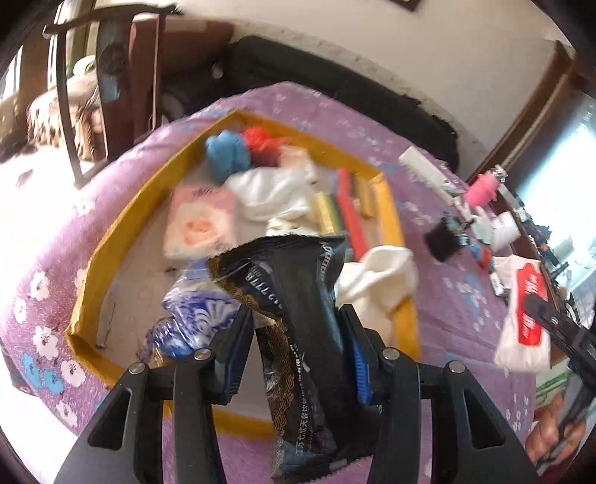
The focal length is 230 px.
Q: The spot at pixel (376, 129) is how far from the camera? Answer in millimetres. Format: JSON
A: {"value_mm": 601}
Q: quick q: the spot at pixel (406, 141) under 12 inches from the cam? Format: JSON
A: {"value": false}
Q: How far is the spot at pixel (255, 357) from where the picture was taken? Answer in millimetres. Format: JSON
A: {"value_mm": 140}
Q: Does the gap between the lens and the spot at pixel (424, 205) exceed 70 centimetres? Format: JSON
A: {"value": false}
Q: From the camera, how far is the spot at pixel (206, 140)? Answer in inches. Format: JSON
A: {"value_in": 7.7}
